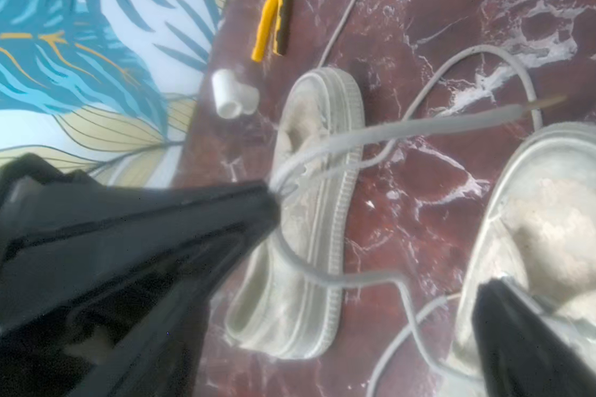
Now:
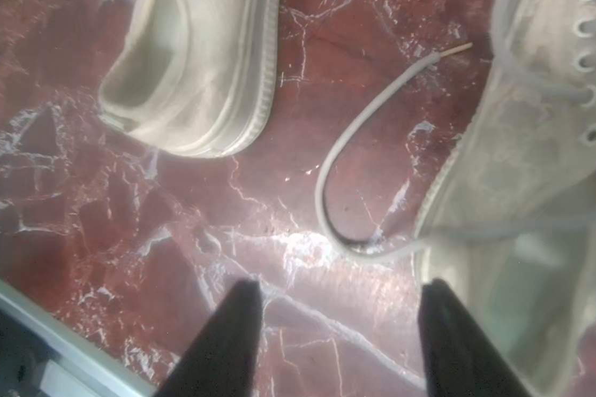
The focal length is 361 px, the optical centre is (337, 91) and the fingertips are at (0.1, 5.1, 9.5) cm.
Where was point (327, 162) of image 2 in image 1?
[373, 381]
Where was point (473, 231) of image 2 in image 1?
out of view
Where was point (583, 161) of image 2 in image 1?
out of view
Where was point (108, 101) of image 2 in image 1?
[228, 325]
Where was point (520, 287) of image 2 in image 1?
out of view
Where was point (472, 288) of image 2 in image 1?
out of view
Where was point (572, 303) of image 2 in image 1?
out of view
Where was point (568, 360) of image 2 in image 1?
out of view
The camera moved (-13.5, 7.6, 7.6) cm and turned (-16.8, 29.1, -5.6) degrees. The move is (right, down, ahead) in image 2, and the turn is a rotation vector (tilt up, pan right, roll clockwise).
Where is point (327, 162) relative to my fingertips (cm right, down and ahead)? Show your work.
In image 1: (373, 381)
Lens distortion: small
Without the rotation = (373, 381) rotated by (16.8, -29.1, 5.6) degrees = (167, 247)
Parallax in x = 167 - 327 = -160 px
Pixels from centre = 167 - 337 = -170 px
Depth = (focal length · move right - pixels from centre · move ahead) / parallax = (361 · (-13.5) - (-170) · 7.6) / (-160) = (-4873.5 - (-1292)) / (-160) = -3581.5 / (-160) = 22.4 cm
Right of the camera ≈ -0.6 cm
Down from the camera ≈ 4.1 cm
From the fingertips = (right, down, depth) - fingertips = (-0.6, 4.1, 22.4) - (0.1, 5.1, 9.5) = (-0.7, -1.0, 12.9) cm
Between the fingers? no
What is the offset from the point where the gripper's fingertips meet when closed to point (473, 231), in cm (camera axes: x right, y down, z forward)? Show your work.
In image 1: out of view, so can't triangulate
Depth ≈ 14.5 cm
Right of the camera ≈ 5.5 cm
Down from the camera ≈ 5.3 cm
From the fingertips = (right, down, depth) - fingertips = (5.5, 5.3, 14.5) - (0.1, 5.1, 9.5) = (5.4, 0.2, 5.0) cm
Between the fingers? no
